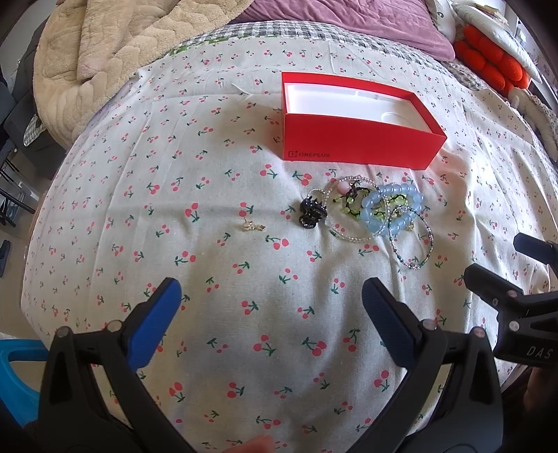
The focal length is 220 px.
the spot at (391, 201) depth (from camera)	18.4 centimetres.
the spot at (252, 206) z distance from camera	18.1 centimetres.
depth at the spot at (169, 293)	9.1 centimetres.
